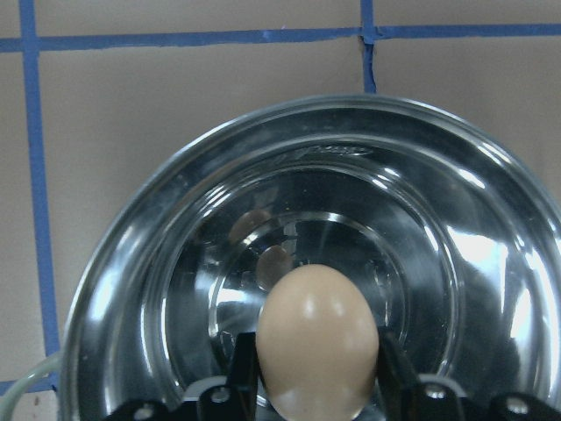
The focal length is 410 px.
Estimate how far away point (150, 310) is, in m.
0.213
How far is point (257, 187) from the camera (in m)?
0.233
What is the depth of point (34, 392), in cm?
28.7
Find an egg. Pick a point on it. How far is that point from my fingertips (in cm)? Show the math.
Where the fingertips would meet: pixel (314, 357), depth ≈ 16.0 cm
Egg: pixel (316, 341), depth ≈ 13.5 cm
Ahead = object depth − fingertip depth = 13.5 − 16.0 = -2.5 cm
Right of the fingertips ≈ -0.1 cm
Down from the fingertips ≈ -1.4 cm
Distance = √(ahead² + right² + down²) = √((-2.5)² + (-0.1)² + (-1.4)²) = 2.9 cm
